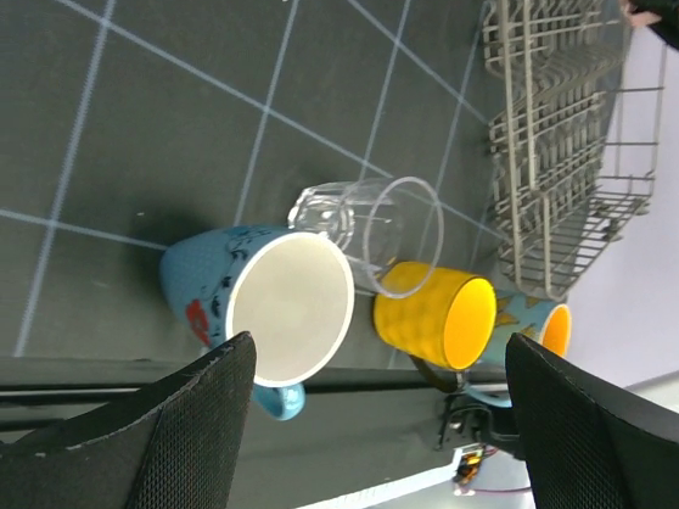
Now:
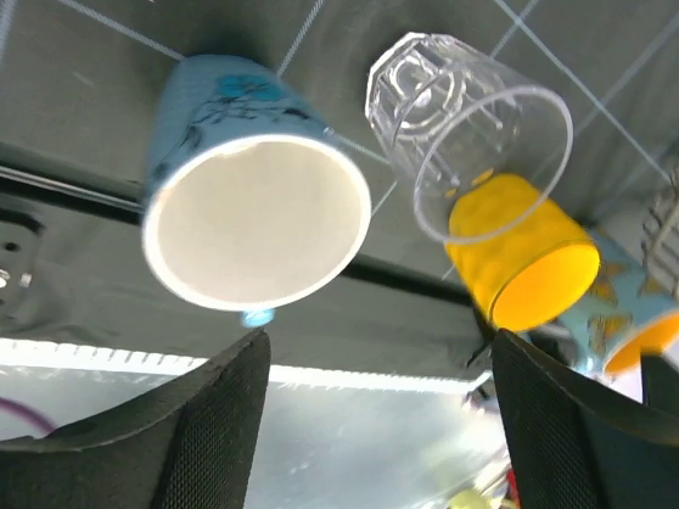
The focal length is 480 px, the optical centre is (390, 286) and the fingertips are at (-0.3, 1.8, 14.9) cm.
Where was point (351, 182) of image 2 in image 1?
[336, 260]
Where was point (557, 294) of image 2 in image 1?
[478, 326]
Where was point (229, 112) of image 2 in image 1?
[252, 236]
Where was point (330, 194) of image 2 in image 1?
[324, 277]
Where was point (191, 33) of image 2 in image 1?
[170, 229]
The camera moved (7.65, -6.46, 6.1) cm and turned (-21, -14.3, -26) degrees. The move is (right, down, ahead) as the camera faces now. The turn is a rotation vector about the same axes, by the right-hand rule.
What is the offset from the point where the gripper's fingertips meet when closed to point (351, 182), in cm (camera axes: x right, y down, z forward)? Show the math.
Same point in image 1: (336, 260)
Lens distortion: small
Without the rotation = (336, 260) rotated by (21, 14.3, 26) degrees = (516, 80)
Shift in x = 516 − 351 = 165 px
Pixels from centre = 516 − 390 = 126 px
Depth = (focal length × move right − pixels from centre × move ahead) / shift = (480 × 7.65 − 126 × 6.1) / 165 = (3672 − 768.6) / 165 = 2903.4 / 165 = 17.6 cm
Right of the camera = (x − centre x) × depth / focal length = (351 − 390) × 17.6 / 480 = -1.4 cm
Down from the camera = (y − centre y) × depth / focal length = (182 − 286) × 17.6 / 480 = -3.8 cm
From the fingertips = (right, down, depth) − fingertips = (-1.4, -3.8, 17.6) − (-0.3, 1.8, 14.9) = (-1.1, -5.6, 2.7) cm
Would the fingertips close on that exact spot? no
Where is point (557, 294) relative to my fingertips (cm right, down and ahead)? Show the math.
Same point in image 1: (478, 326)
Lens distortion: small
Without the rotation = (478, 326) rotated by (21, 14.3, 26) degrees = (623, 216)
Shift in y = 216 − 294 = -78 px
Pixels from centre = 216 − 286 = -70 px
Depth = (focal length × move down − pixels from centre × move ahead) / shift = (480 × (-6.46) − (-70) × 6.1) / (-78) = (-3100.8 − (-427)) / (-78) = -2673.8 / (-78) = 34.3 cm
Right of the camera = (x − centre x) × depth / focal length = (557 − 390) × 34.3 / 480 = 11.9 cm
Down from the camera = (y − centre y) × depth / focal length = (294 − 286) × 34.3 / 480 = 0.6 cm
From the fingertips = (right, down, depth) − fingertips = (11.9, 0.6, 34.3) − (-0.3, 1.8, 14.9) = (12.2, -1.2, 19.4) cm
Would the fingertips close on that exact spot? no
